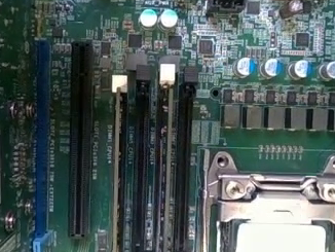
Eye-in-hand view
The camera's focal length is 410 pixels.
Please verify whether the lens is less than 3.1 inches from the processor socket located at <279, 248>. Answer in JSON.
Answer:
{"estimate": false}
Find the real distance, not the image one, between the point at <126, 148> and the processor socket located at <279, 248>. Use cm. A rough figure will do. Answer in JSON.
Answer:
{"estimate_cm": 9}
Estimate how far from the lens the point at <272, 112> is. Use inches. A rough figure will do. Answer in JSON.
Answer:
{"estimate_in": 8}
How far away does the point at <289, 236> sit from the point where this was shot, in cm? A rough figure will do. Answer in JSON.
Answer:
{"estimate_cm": 19}
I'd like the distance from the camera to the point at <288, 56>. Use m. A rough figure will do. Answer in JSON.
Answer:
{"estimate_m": 0.20}
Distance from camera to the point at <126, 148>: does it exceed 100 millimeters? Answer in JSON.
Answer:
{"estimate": true}
